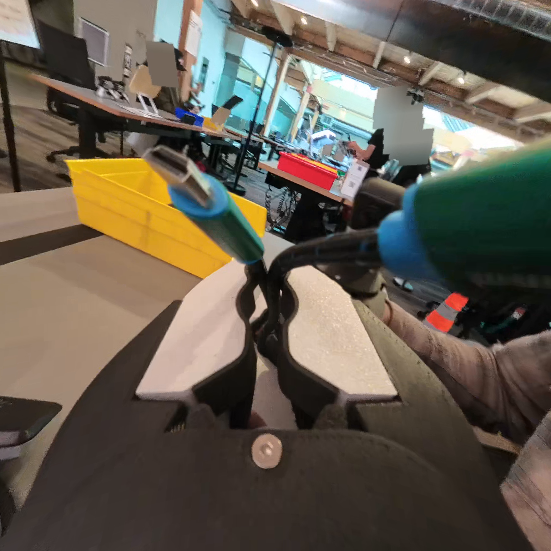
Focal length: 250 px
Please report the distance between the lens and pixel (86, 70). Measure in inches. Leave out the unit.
90.8
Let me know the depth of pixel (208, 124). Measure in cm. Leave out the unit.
335.8
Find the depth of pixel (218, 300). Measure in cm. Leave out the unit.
9.2
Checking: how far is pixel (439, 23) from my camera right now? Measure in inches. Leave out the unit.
121.4
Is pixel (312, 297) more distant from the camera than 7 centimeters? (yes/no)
yes
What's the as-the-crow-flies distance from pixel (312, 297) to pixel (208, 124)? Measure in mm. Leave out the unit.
3957
